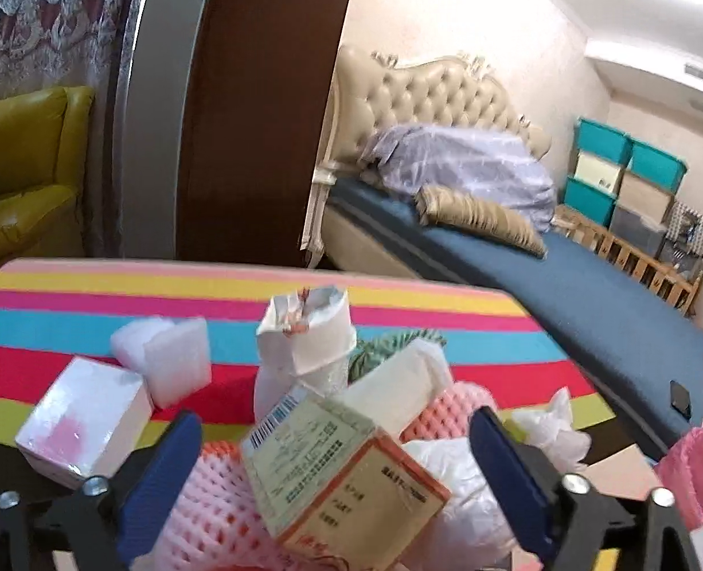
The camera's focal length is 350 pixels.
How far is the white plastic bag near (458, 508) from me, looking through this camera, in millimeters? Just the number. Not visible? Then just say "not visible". 107
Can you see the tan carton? Yes
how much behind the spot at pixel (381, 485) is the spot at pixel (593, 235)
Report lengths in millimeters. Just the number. 2728
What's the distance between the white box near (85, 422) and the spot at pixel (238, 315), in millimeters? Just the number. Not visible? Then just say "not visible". 209
